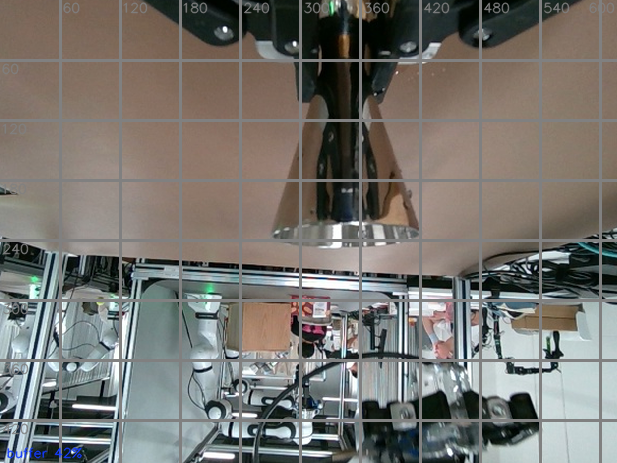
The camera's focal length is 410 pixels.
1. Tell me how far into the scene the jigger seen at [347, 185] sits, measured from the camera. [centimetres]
Roughly 10.8 centimetres
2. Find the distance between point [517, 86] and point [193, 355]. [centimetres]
Roughly 229.4 centimetres
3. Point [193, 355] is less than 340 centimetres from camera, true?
Yes
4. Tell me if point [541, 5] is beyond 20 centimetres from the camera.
No
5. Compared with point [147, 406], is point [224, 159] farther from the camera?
No
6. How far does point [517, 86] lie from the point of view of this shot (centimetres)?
Roughly 29.5 centimetres
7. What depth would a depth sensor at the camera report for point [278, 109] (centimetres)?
Roughly 34.7 centimetres
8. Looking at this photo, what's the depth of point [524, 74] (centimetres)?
Roughly 28.1 centimetres
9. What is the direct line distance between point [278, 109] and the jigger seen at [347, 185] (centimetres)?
Roughly 25.8 centimetres
